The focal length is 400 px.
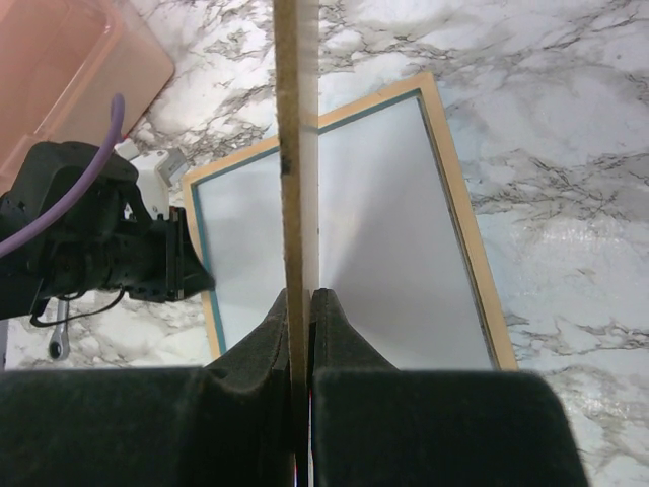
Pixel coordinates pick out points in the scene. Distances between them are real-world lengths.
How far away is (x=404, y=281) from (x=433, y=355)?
3.12 inches

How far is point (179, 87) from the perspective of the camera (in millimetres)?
558

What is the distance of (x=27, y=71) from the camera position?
434 mm

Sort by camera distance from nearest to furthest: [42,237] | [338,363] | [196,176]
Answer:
[338,363] → [42,237] → [196,176]

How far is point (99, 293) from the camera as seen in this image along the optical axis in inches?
23.60

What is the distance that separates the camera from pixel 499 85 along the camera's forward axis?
1.285 ft

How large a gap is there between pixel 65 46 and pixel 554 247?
0.55 m

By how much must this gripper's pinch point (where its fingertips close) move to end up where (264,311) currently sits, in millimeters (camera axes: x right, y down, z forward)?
(-70, 61, 334)

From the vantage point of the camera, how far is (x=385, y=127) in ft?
1.40

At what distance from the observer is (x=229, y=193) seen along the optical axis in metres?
0.51

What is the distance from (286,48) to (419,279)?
0.36 meters

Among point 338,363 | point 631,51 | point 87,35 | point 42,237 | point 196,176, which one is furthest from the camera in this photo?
point 196,176

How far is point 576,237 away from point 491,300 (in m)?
0.09

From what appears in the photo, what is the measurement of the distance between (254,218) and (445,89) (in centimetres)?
26.3

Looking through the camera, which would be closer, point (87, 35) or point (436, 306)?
point (436, 306)

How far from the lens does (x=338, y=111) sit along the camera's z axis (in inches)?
17.78

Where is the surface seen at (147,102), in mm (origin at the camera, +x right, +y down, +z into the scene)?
(-257, -204, 566)

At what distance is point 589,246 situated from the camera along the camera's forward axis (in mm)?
354

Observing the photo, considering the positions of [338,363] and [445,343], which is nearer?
[338,363]

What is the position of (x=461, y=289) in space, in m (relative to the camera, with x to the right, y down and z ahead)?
(0.132, 0.043, 0.390)

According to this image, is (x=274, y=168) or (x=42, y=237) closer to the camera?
(x=42, y=237)

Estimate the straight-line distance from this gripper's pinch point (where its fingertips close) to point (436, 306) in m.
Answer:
0.28

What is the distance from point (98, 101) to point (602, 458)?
26.33 inches

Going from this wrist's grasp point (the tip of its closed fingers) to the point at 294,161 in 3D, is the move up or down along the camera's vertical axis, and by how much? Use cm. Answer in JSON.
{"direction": "up", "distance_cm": 3.5}

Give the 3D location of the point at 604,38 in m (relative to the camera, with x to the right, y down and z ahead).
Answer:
(0.253, -0.189, 0.358)

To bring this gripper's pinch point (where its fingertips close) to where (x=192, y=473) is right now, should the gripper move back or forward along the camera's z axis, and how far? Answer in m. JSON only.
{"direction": "back", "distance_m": 0.117}

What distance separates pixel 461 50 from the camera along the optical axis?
40.8 cm
